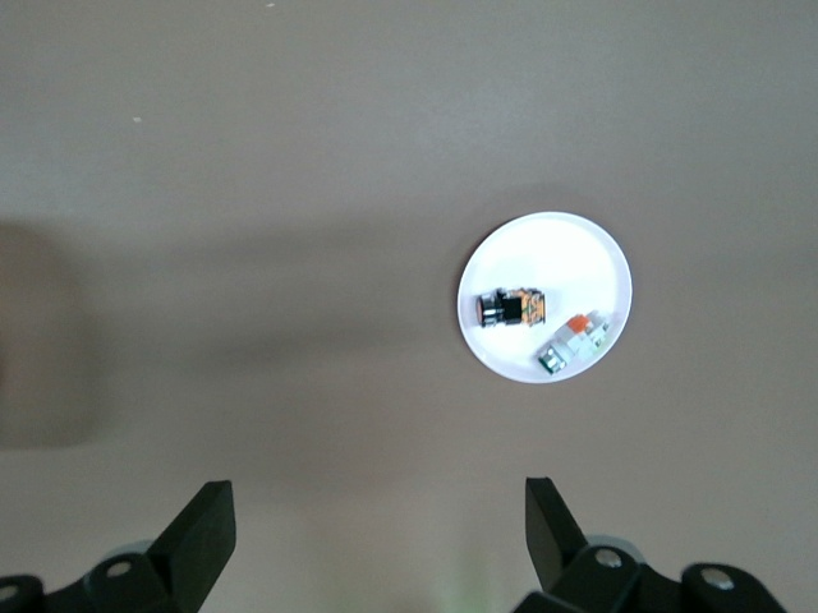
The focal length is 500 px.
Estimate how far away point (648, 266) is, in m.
0.536
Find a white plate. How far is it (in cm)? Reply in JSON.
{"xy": [560, 254], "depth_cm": 52.4}
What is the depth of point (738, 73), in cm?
48.6
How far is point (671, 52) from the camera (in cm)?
47.9
